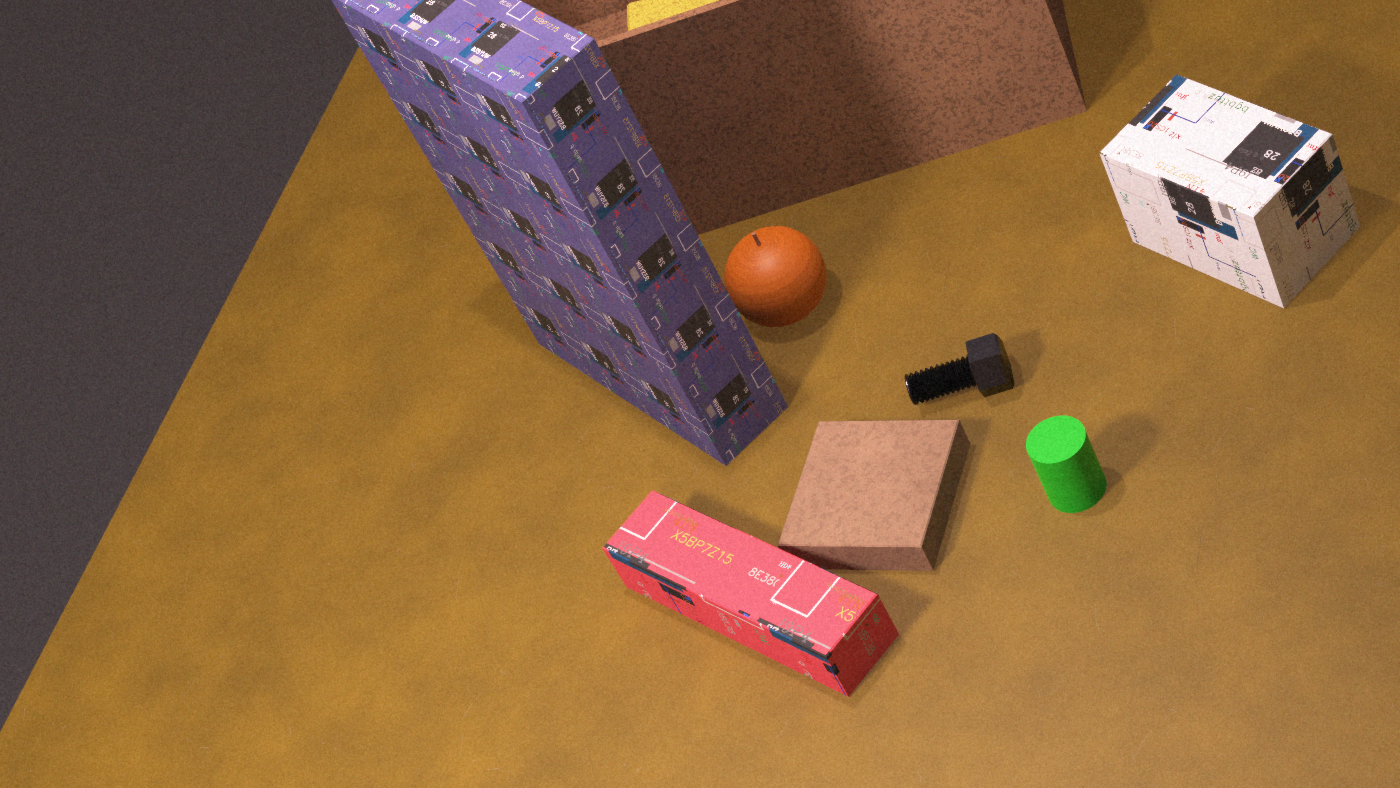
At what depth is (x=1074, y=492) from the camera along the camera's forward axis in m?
1.63

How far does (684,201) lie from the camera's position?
189.3 centimetres

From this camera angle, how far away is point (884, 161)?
73.91 inches

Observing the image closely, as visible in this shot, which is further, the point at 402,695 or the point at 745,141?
the point at 745,141

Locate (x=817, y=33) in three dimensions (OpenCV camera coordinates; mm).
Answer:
(72, -221, 1800)

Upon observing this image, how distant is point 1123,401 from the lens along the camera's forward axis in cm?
168.5

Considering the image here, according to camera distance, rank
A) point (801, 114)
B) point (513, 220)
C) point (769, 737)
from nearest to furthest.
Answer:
point (769, 737), point (513, 220), point (801, 114)

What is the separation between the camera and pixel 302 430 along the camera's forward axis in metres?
1.93

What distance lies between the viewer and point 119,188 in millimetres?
3414

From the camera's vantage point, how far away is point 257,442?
1939 millimetres

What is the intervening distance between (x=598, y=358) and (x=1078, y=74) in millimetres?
362

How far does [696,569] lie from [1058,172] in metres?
0.37

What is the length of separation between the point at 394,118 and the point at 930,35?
48.0 centimetres

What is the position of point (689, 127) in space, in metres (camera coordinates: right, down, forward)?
(-0.007, -0.168, 1.848)

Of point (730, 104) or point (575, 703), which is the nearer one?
point (575, 703)

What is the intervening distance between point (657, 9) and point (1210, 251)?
1.419 ft

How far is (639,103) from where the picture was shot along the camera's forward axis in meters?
1.83
